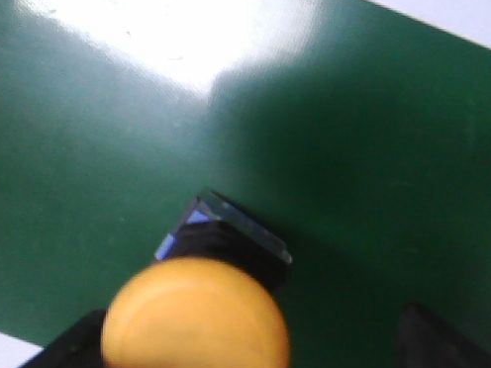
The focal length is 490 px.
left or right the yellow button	left
